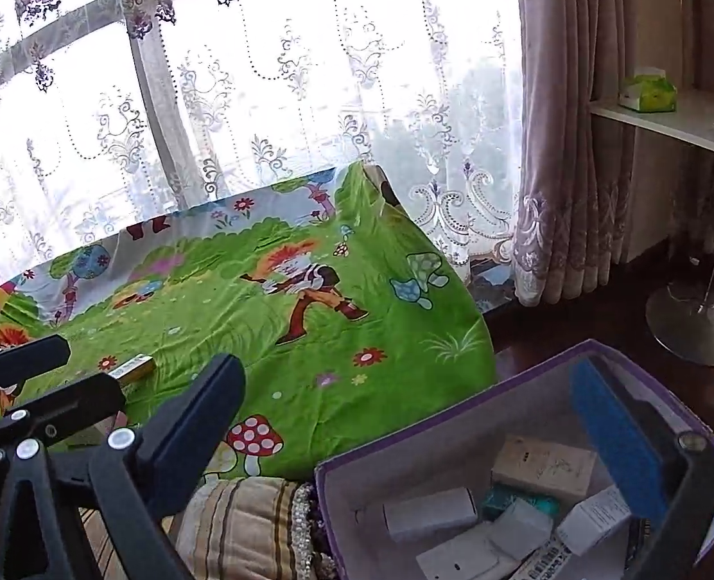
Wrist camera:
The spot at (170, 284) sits 26.6 inches from the camera.
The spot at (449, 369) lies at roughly 15.2 inches from the camera.
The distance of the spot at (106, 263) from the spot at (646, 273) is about 69.1 inches.
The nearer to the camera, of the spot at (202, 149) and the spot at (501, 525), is the spot at (501, 525).
